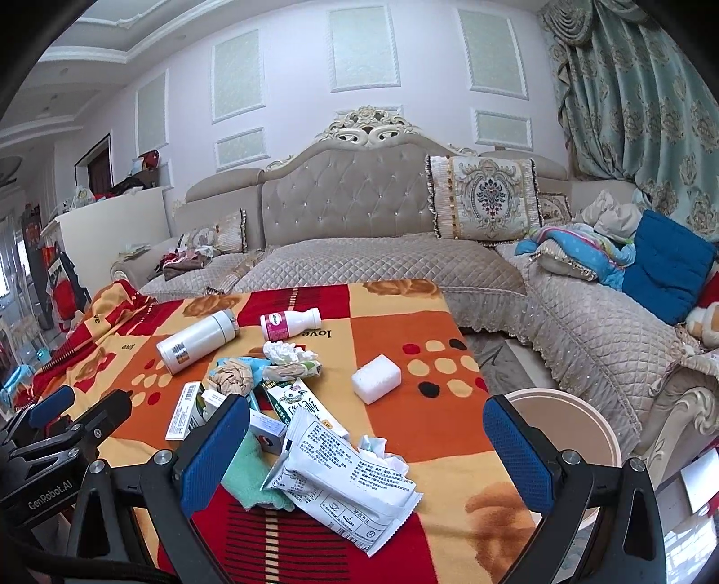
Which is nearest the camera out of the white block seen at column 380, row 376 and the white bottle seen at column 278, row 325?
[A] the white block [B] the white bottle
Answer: A
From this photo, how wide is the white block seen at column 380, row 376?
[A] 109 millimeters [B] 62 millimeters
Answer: B
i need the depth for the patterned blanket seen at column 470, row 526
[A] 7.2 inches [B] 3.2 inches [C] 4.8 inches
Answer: A
